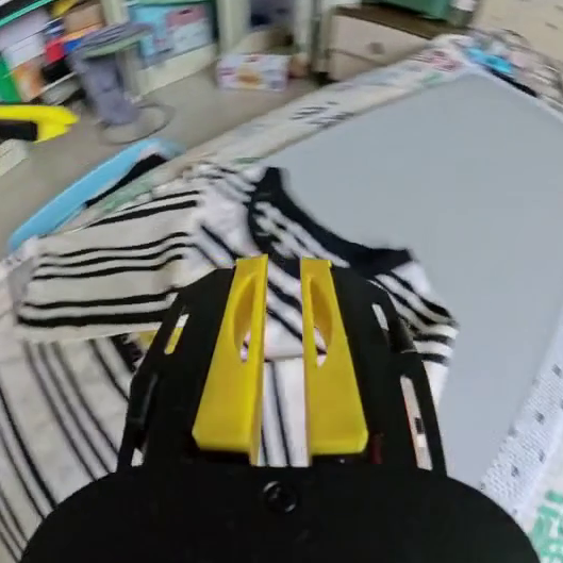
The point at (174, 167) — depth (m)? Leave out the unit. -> 0.429
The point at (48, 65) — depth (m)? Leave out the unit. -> 1.171
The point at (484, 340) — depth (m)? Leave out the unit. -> 0.259
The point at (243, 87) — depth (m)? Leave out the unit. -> 1.452
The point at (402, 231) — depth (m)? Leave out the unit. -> 0.330
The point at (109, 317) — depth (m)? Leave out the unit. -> 0.270
